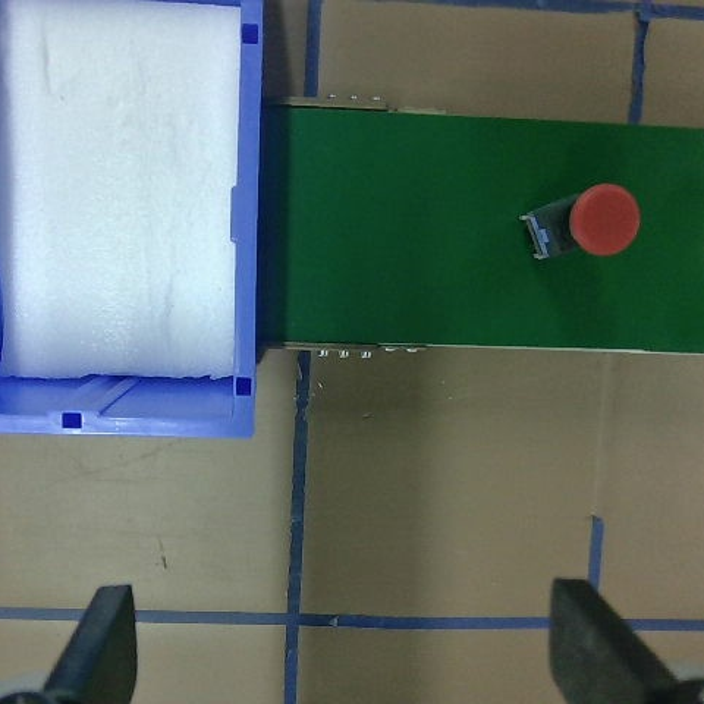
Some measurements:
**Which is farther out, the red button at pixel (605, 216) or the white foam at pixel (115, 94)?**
The white foam is further.

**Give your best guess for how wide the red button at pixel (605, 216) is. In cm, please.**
3.9 centimeters, roughly.

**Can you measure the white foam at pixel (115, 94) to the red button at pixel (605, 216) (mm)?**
322 millimeters

